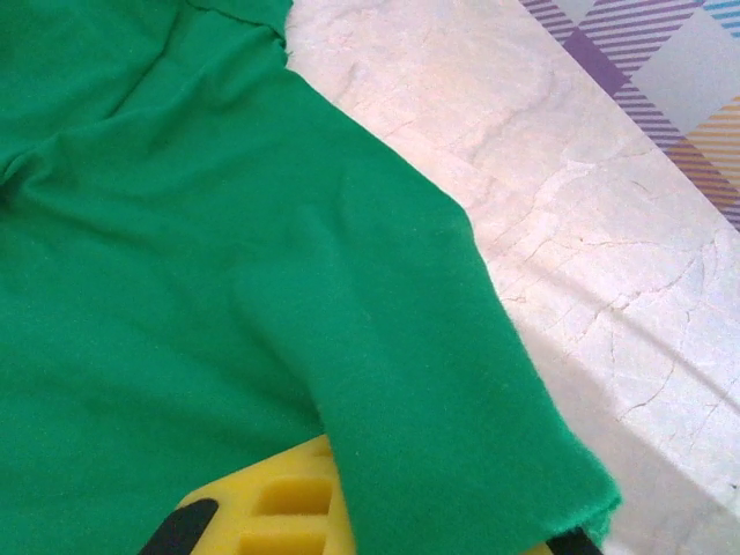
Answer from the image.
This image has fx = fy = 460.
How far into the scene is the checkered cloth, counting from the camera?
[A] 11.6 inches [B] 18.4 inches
B
